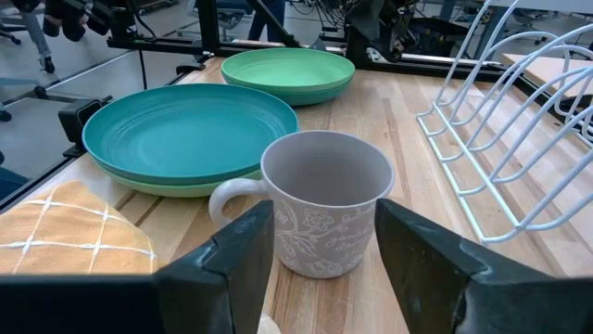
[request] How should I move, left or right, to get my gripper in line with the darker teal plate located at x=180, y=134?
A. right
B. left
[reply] B.
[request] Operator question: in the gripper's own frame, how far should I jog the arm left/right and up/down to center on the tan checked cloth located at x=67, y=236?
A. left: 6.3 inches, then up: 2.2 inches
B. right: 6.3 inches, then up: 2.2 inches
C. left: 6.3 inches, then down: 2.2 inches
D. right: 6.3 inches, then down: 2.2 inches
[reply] C.
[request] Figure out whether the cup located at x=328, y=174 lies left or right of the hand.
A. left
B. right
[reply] B.
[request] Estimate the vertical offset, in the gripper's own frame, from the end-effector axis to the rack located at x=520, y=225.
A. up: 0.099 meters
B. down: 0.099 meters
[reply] B.
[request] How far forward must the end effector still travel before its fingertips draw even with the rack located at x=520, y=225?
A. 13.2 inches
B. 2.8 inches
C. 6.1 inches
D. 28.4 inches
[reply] C.
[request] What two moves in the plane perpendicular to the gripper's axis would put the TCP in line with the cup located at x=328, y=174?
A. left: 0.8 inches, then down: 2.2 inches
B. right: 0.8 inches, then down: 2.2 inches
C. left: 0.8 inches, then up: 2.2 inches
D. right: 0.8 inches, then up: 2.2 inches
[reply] B.
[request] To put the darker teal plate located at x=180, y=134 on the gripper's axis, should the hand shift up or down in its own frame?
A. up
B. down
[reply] B.
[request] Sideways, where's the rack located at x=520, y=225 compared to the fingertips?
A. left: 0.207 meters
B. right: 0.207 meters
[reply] B.
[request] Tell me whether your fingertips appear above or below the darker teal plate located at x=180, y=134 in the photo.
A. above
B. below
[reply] B.
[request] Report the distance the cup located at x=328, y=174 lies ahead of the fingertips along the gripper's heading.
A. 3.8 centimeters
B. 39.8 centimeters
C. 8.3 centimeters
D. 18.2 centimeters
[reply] D.
